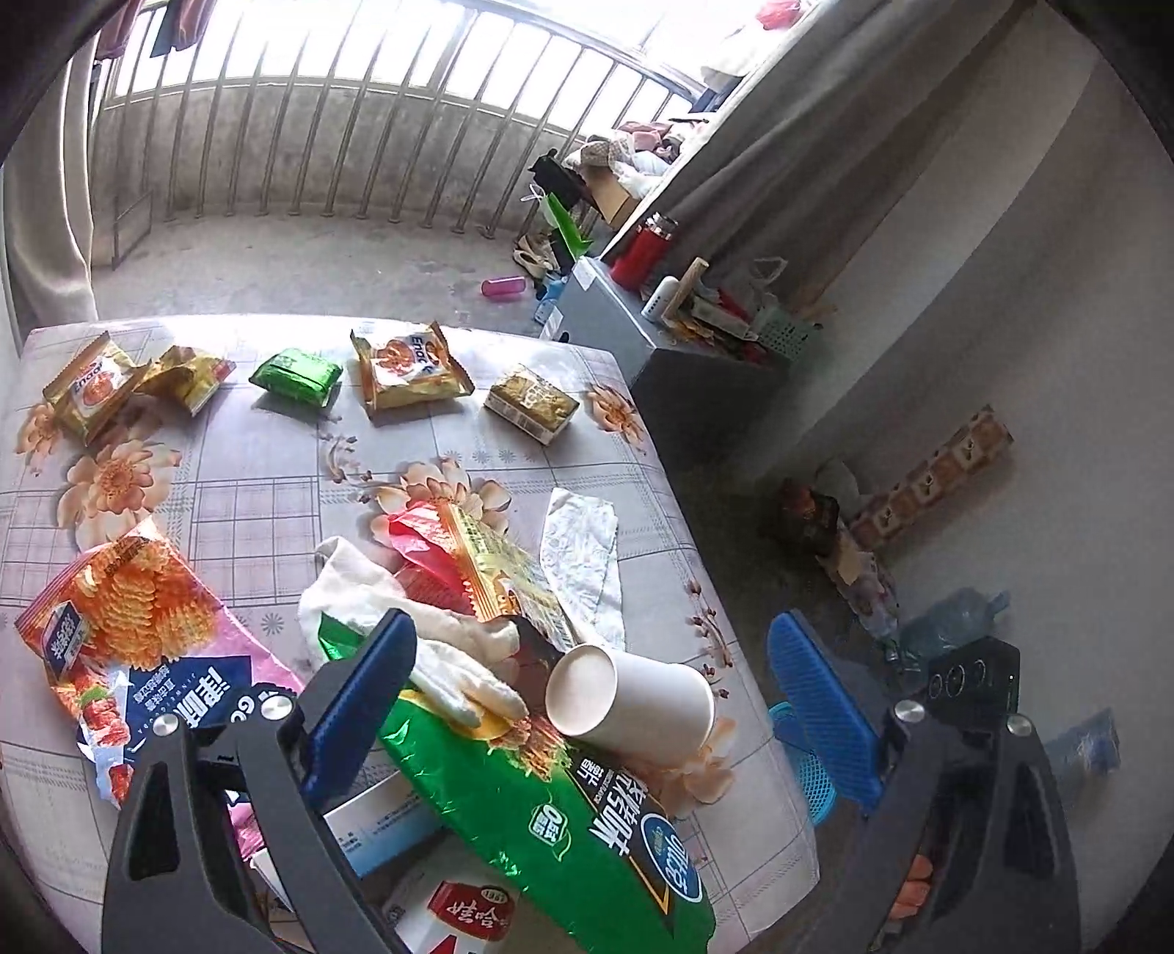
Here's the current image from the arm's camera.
**If the white paper cup got shoved toward the white glove, would it move to the right from the camera's view?
(A) yes
(B) no**
(B) no

**Suppose a laser rangefinder on the camera measures both. Which reflection returns sooner, the tissue or the yellow wrapper?
(A) the yellow wrapper
(B) the tissue**
(A) the yellow wrapper

